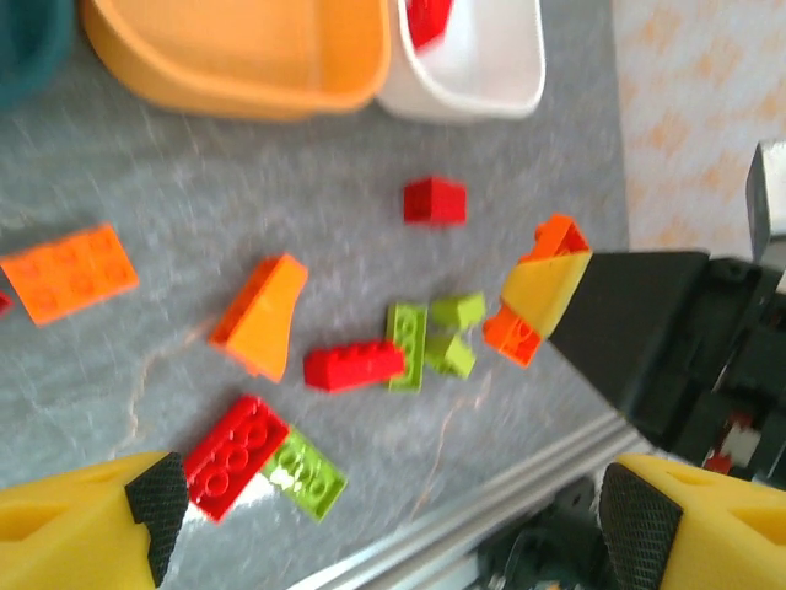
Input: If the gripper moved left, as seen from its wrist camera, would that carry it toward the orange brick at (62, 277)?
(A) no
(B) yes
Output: (B) yes
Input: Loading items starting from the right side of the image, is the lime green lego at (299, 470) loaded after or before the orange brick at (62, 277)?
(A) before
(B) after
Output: (A) before
